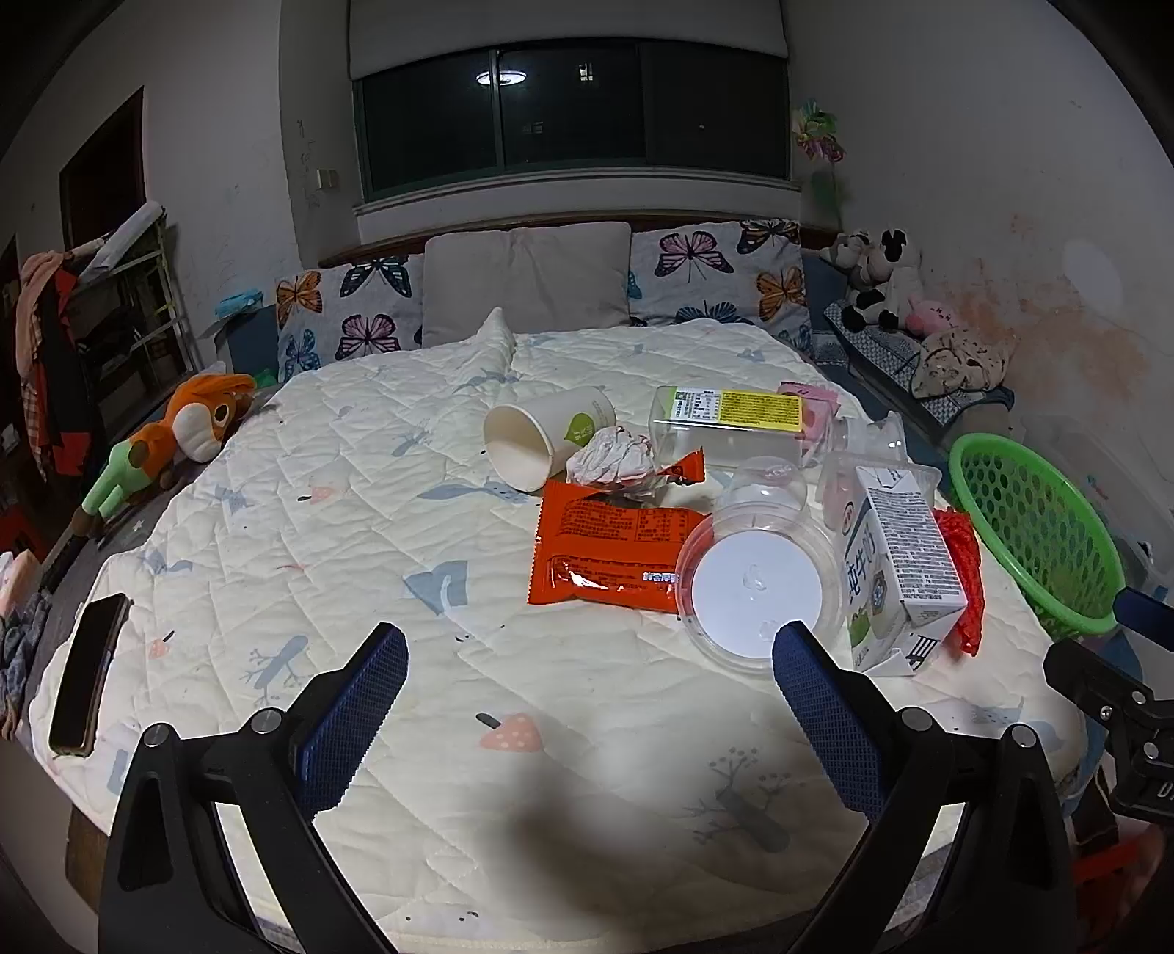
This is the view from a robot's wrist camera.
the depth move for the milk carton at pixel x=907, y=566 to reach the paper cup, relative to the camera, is farther
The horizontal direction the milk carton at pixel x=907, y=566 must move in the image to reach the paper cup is left.
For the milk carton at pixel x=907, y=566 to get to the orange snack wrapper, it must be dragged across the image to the left.
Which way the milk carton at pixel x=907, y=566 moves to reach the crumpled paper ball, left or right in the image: left.
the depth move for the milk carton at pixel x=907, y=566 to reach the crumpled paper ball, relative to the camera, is farther
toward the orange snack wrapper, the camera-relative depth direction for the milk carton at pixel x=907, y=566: farther
